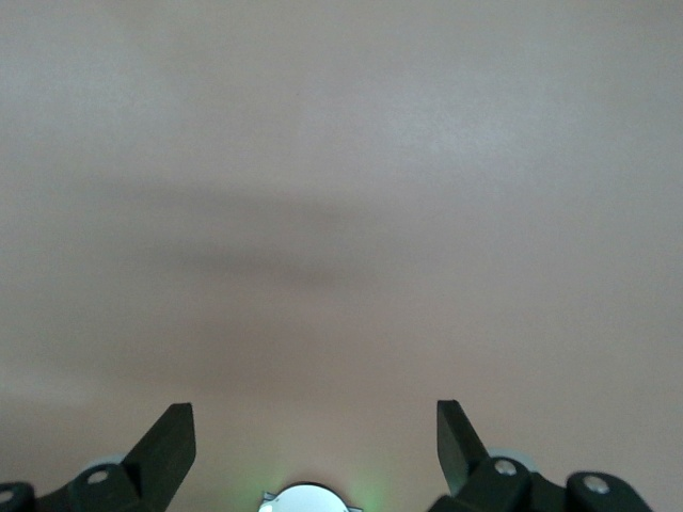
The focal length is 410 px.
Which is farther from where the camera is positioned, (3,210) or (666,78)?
(3,210)

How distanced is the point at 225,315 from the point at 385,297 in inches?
10.47

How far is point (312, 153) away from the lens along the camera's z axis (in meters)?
0.612

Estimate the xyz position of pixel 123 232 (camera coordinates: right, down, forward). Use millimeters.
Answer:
(-359, -42, 667)

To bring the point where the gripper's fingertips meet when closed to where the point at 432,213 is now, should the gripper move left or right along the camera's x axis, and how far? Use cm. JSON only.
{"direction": "right", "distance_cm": 14.3}

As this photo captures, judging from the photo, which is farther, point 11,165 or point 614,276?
point 11,165

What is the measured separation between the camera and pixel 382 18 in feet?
1.840

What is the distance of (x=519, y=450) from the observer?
692 millimetres

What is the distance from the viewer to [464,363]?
0.665m

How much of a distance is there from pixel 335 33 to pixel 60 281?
603 mm

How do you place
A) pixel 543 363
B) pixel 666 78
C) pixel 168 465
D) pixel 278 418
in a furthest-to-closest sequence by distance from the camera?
pixel 278 418 → pixel 543 363 → pixel 666 78 → pixel 168 465

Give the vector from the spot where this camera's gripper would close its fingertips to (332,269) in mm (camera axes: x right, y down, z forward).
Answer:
(-8, -41, 487)

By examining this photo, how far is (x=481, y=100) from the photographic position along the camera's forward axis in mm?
574

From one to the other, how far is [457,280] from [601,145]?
27.4 centimetres

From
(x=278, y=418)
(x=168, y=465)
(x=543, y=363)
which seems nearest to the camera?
(x=168, y=465)

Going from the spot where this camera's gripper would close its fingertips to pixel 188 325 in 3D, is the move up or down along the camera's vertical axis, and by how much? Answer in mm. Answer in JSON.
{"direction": "down", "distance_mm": 55}

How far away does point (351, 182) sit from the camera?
2.023 ft

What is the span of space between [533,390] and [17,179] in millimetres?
903

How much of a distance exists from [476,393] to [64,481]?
79.8 cm

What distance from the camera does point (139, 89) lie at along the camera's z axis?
2.011 ft

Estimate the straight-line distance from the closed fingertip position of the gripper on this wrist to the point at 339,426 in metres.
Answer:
0.596

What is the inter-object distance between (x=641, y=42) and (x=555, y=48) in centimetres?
10.8

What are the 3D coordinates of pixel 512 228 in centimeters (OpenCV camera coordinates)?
(25.0, -4.3, 61.0)

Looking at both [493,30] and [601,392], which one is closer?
[493,30]

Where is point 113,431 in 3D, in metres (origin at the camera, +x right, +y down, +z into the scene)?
(-0.428, 0.323, 0.759)

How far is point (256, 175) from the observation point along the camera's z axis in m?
0.627

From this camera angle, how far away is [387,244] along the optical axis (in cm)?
63.3
